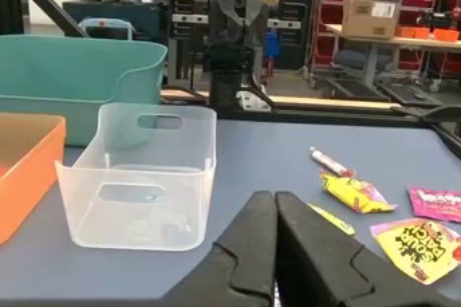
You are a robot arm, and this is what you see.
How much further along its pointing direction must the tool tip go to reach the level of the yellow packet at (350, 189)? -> about 13.4 in
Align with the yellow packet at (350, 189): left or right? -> right
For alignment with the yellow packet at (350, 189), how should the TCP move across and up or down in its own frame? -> right 4.6 in, down 6.9 in
